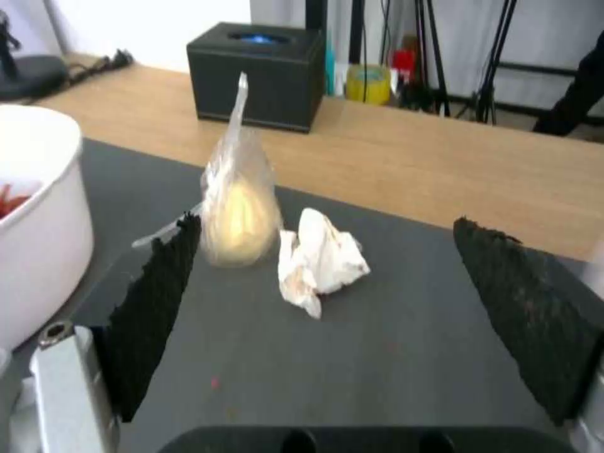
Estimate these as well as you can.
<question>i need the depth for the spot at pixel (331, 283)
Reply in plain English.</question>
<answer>I'd say 11.2 inches.</answer>
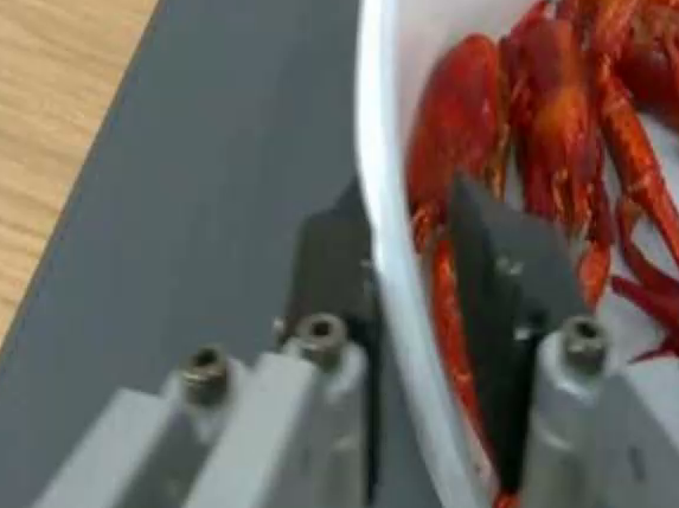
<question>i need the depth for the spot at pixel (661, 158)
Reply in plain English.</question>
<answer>I'd say 7.7 inches.</answer>
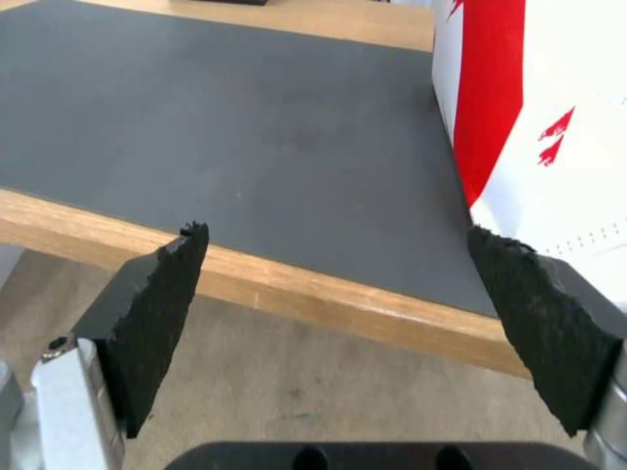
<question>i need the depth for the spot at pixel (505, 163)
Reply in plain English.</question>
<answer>I'd say 7.6 inches.</answer>
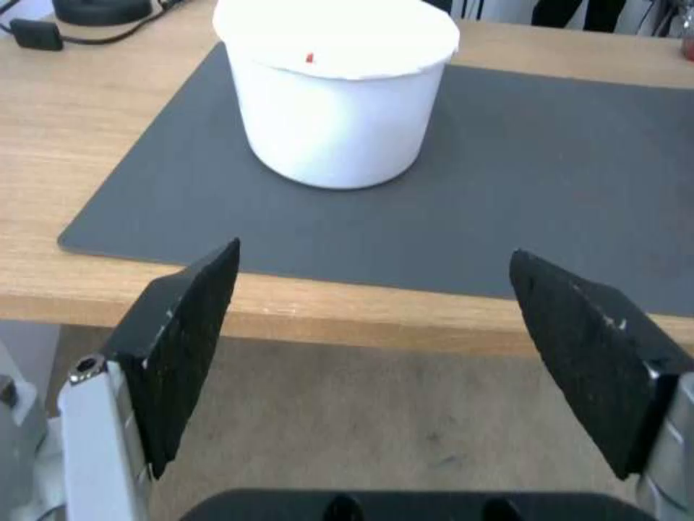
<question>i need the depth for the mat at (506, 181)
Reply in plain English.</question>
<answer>I'd say 13.9 inches.</answer>
